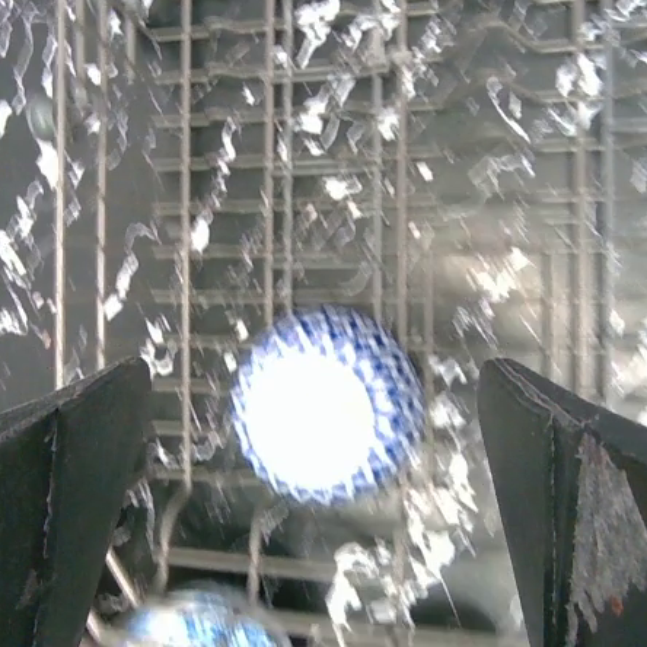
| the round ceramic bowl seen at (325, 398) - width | 0.105 m |
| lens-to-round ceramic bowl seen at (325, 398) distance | 0.293 m |
